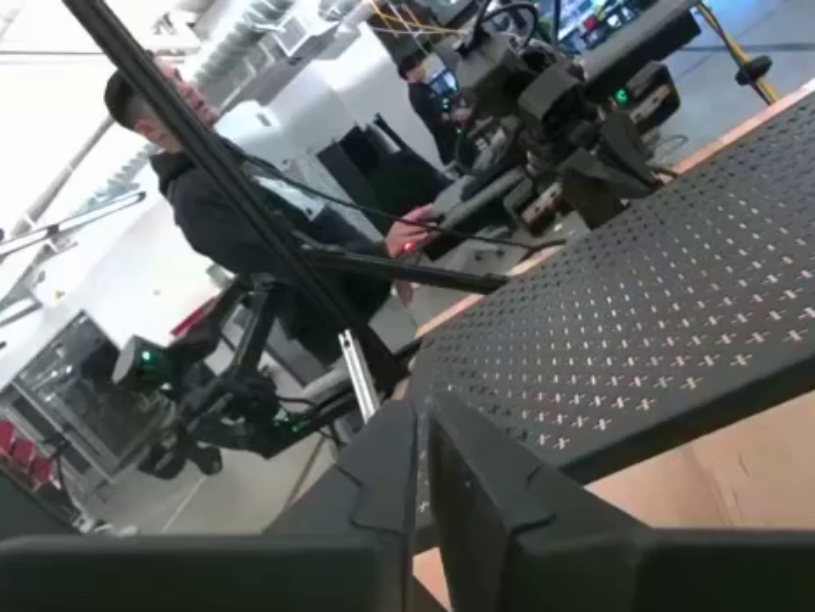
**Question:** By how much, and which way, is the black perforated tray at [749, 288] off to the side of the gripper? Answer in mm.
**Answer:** right: 130 millimeters

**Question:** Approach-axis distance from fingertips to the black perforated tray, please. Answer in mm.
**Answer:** 104 millimeters

